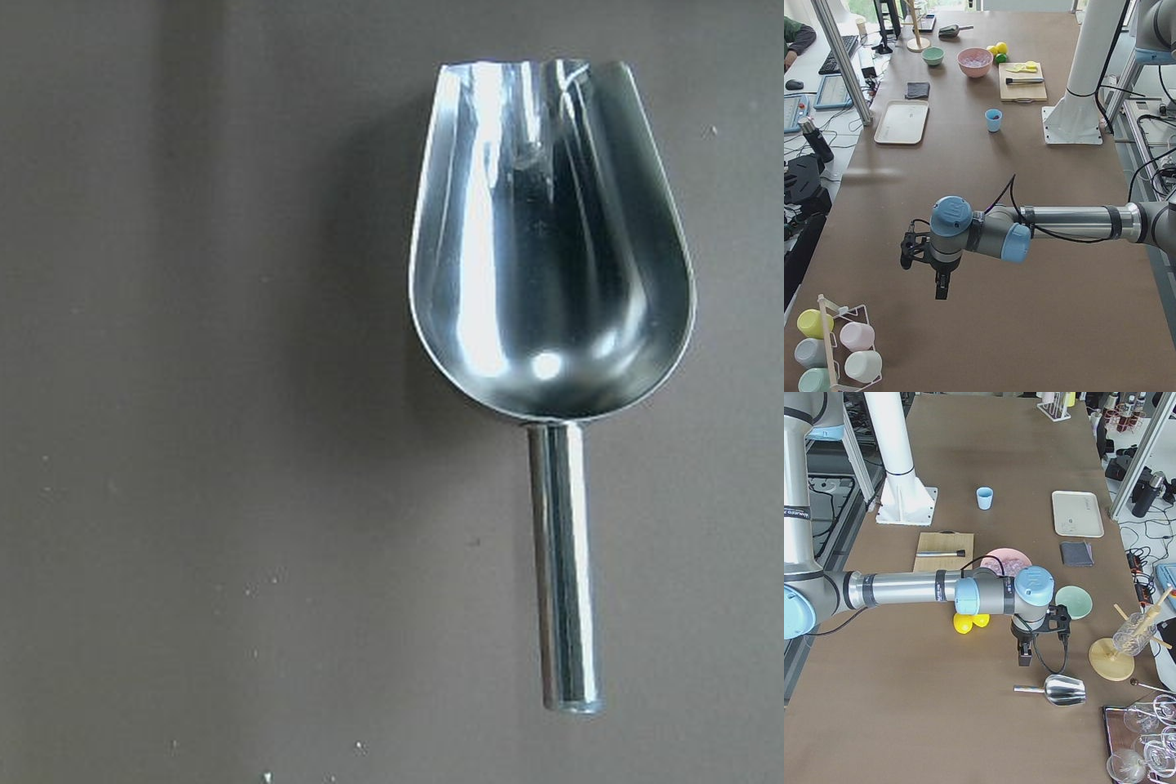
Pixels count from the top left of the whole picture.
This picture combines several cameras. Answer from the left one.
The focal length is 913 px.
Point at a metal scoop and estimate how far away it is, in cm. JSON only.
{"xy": [555, 247], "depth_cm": 33.0}
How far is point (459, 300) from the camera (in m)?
0.329
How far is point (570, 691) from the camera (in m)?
0.294
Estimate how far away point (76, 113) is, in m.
0.359
